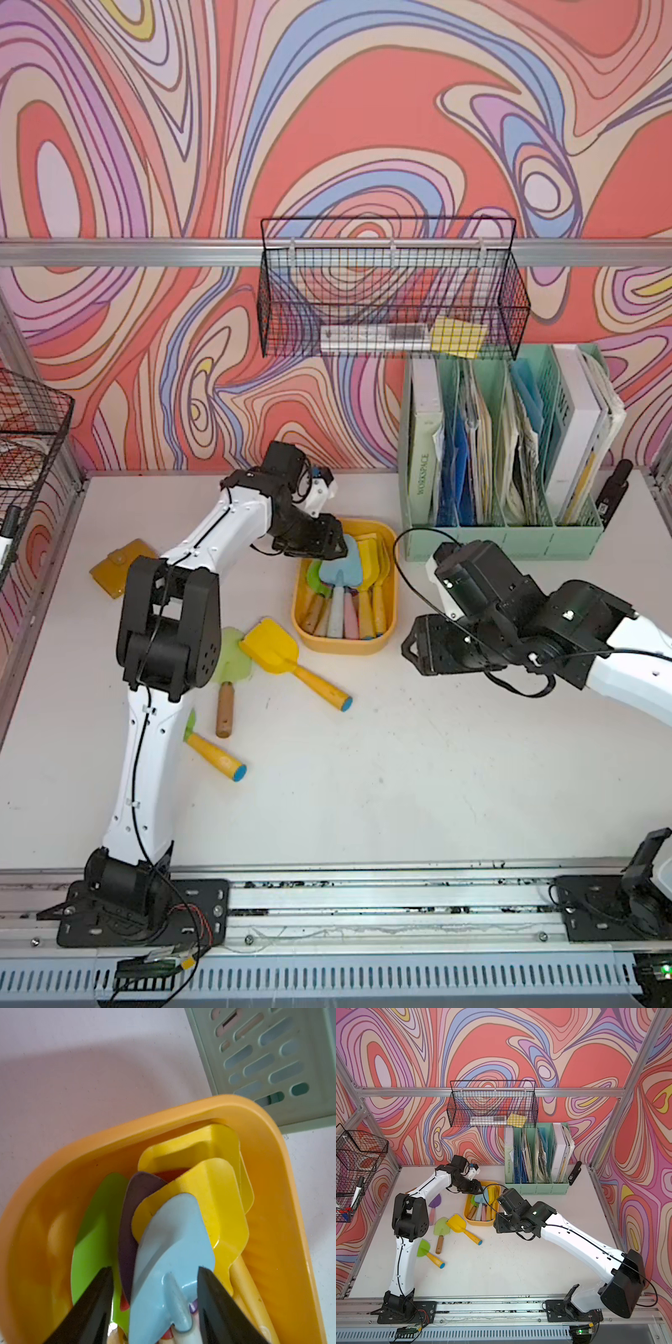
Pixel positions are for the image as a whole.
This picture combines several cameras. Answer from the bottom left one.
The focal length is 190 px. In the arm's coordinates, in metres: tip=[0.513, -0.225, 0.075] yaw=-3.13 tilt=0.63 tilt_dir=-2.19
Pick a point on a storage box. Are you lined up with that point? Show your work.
Storage box: at (233, 1106)
Going straight down, the gripper lands at: (153, 1279)
Gap right in the image ≈ 0.043 m
Gap up in the image ≈ 0.086 m
Image right, in the arm's axes = (cos(yaw), sin(yaw)) = (cos(-3.13), sin(-3.13)) = (-1.000, -0.012)
Image up, in the arm's axes = (-sin(yaw), cos(yaw)) = (0.012, -1.000)
Move = gap right × image right + gap up × image up = 0.043 × (-1.000, -0.012) + 0.086 × (0.012, -1.000) = (-0.042, -0.087) m
Target = tip + move = (0.513, -0.225) + (-0.042, -0.087) = (0.471, -0.312) m
Length of the move = √((-0.042)² + (-0.087)²) = 0.097 m
Lined up (within 0.02 m)? 0.097 ≥ 0.02, so no
